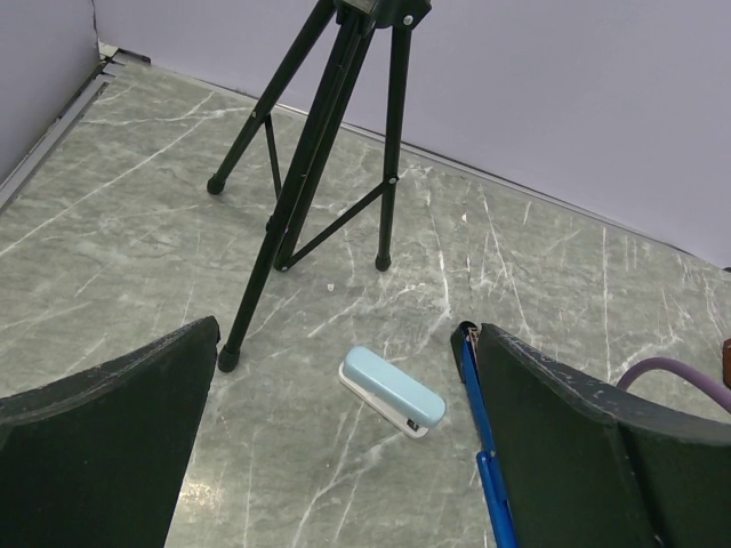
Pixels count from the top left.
point column 546, row 32 distance from viewpoint:
22.1in
point column 201, row 314 depth from viewpoint:
17.1in
estimated depth of point column 329, row 413:
16.6in
depth reading for point column 480, row 250:
24.4in
point column 480, row 250 ↔ point column 546, row 32 distance:
11.4in
d(point column 201, row 314, point column 329, row 413):
6.1in
spatial distance point column 109, row 37 to point column 163, row 351:
26.4in
